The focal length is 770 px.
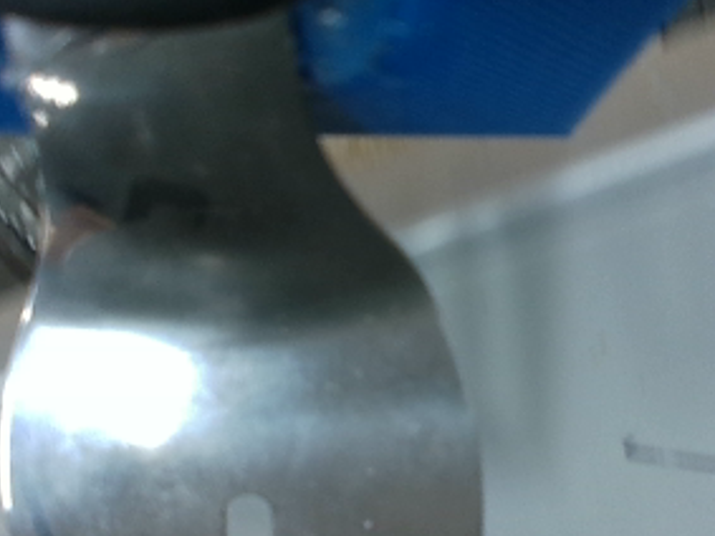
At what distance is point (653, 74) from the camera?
0.430ft

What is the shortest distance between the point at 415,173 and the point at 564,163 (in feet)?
0.087

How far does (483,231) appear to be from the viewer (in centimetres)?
13.1

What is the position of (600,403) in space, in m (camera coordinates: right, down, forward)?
(0.048, 0.027, 0.153)

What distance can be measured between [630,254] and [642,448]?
0.051 m

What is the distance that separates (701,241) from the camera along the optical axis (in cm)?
13.1

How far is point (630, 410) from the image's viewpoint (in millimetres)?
154

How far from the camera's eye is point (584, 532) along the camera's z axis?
6.99 inches

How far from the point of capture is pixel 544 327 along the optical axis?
142 millimetres

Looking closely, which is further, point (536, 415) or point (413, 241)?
point (536, 415)

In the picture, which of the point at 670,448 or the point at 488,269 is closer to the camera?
the point at 488,269

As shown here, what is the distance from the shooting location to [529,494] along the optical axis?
6.67 inches

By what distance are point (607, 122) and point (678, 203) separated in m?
0.018

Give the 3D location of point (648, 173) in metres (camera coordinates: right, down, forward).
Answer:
(0.047, -0.015, 0.125)

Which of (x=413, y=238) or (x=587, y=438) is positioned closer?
(x=413, y=238)

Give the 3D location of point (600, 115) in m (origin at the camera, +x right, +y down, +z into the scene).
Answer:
(0.041, -0.026, 0.130)

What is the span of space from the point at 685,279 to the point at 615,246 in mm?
15

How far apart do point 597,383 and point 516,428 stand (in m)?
0.019

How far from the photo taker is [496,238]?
0.132 meters

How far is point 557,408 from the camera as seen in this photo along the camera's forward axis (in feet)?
0.506

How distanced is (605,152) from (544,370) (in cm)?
4.5
